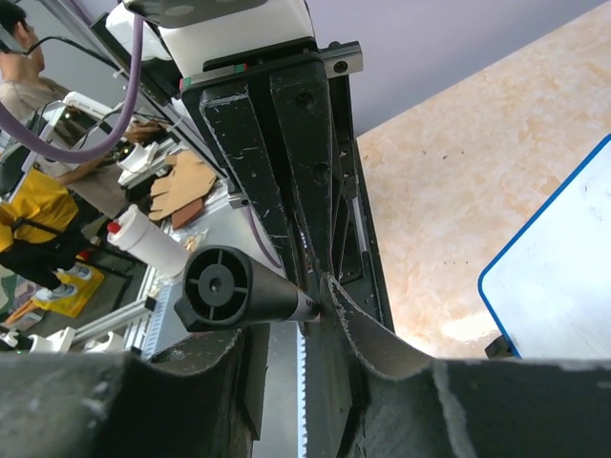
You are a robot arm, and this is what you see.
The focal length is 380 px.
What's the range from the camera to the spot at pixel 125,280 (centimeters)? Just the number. 255.3
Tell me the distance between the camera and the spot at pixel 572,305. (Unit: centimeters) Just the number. 32.2
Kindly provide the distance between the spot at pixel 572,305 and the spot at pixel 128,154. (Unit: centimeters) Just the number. 140.0
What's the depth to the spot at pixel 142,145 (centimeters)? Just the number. 140.4
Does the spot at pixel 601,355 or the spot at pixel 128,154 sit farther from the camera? spot at pixel 128,154
